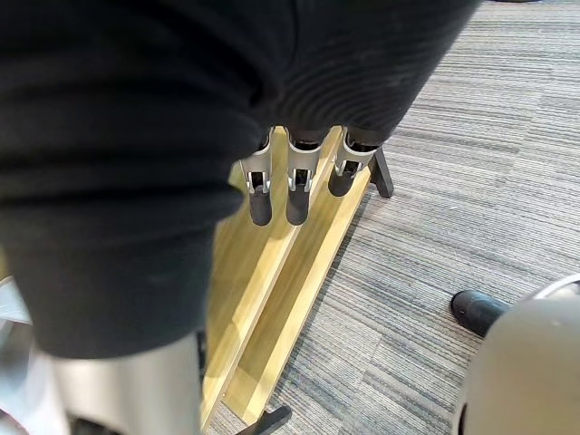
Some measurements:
The point at [475, 91] sits 21 inches from the camera.
The point at [561, 168] sits 18 inches from the camera.
Between the point at [307, 173] and the point at [283, 306], the greater distance from the camera belongs to the point at [283, 306].
For the point at [39, 202] versus the point at [575, 167], closer to the camera is the point at [39, 202].
